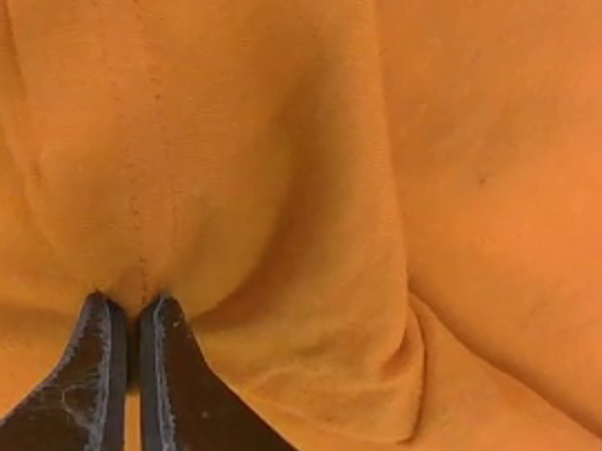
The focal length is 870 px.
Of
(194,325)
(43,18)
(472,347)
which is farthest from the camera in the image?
(472,347)

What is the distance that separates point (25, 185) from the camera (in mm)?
134

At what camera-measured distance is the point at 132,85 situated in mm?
135

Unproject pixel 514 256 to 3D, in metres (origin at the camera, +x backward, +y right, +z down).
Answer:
(-0.169, 0.038, 0.006)

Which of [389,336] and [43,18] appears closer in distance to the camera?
[43,18]

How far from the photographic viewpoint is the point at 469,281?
0.168m

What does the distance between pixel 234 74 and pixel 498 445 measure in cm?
8.8

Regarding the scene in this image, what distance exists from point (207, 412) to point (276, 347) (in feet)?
0.189

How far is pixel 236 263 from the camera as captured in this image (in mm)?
149

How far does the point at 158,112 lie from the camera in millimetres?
137

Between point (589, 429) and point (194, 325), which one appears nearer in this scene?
point (194, 325)

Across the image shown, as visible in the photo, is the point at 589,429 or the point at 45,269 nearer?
the point at 45,269

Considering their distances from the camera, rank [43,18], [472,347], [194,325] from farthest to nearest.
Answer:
[472,347] > [194,325] > [43,18]

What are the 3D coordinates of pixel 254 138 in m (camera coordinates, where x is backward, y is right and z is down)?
(-0.145, -0.008, -0.014)

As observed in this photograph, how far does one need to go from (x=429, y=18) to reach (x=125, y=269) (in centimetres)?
6.7

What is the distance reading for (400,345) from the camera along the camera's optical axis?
0.161 meters

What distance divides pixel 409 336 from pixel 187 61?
0.209 feet

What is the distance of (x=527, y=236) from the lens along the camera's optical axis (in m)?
0.169

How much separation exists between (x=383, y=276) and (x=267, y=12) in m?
0.048

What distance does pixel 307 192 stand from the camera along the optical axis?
147 millimetres

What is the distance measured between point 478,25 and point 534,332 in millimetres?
60

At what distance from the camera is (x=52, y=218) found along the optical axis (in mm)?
137

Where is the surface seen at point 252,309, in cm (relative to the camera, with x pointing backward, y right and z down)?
(-14.9, -0.9, 1.4)
